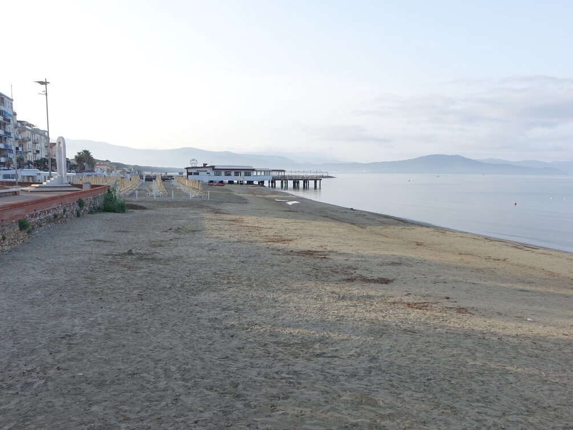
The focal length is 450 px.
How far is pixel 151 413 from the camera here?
3.70m

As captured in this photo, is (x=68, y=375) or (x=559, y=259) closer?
(x=68, y=375)

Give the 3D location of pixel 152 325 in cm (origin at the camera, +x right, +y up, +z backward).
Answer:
(-183, -151, -601)

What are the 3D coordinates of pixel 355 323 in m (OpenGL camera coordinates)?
(1.00, -1.59, -6.49)

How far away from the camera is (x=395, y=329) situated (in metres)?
6.32

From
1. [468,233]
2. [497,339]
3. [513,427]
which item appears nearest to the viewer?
[513,427]

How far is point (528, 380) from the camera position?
480 cm

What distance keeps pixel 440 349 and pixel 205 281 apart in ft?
15.3

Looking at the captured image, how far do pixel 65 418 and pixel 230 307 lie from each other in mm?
3612

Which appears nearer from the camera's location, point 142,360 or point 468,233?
point 142,360

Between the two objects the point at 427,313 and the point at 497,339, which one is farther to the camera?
the point at 427,313

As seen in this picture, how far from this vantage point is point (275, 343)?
5530mm

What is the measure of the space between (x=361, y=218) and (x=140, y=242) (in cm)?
1908

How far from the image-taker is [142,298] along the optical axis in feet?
23.8

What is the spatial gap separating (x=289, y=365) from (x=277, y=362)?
160mm

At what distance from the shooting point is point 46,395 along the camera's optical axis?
3.92 m

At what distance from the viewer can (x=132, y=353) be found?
4.99 m

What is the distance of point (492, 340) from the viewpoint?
6048 millimetres

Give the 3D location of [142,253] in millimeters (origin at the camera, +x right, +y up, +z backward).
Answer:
(-3625, -988, -11188)

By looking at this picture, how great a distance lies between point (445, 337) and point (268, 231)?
38.9 feet

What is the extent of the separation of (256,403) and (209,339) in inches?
68.6

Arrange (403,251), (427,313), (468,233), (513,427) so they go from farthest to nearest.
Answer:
(468,233) → (403,251) → (427,313) → (513,427)

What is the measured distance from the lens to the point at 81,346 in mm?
5126
